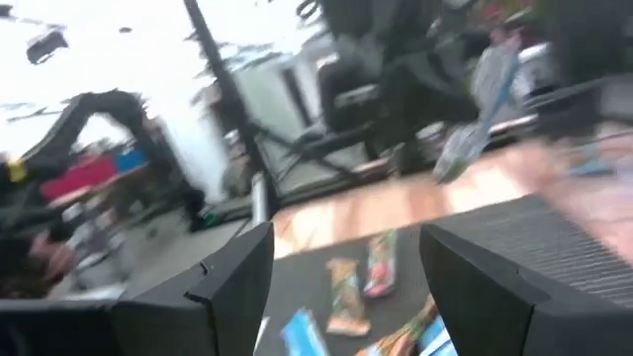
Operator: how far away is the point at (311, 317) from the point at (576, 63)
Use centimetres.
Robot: About 70.8 cm, straight-line.
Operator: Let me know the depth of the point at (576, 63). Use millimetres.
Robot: I'd estimate 641 mm.
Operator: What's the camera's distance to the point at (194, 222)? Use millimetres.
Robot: Around 923 mm.
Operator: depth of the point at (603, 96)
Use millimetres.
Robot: 556 mm, roughly.
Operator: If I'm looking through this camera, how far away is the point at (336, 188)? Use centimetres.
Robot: It's roughly 81.3 cm from the lens.
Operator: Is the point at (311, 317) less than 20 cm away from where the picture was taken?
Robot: No
